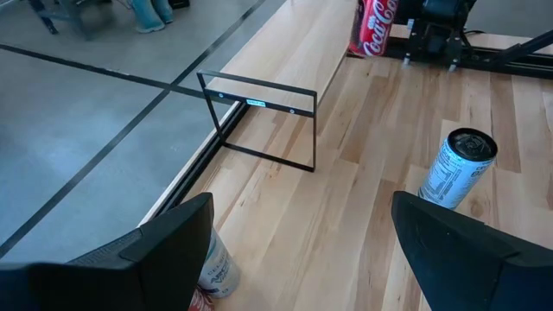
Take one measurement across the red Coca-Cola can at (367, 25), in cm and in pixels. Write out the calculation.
Physical size ≈ 6.1 cm
Edges: (354, 23), (390, 30)
Size in the image = sqrt((390 - 354)^2 + (30 - 23)^2) = 37 px
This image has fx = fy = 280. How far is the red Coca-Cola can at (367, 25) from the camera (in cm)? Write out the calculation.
Distance from the camera = focal length * physical size / size in the image = 280 * 6.1 / 37 = 46.2 cm
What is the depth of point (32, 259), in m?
1.357
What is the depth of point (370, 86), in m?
0.667
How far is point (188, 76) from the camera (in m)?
2.248
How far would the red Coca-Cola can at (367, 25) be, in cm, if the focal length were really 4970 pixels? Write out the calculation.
Distance from the camera = focal length * physical size / size in the image = 4970 * 6.1 / 37 = 819.4 cm
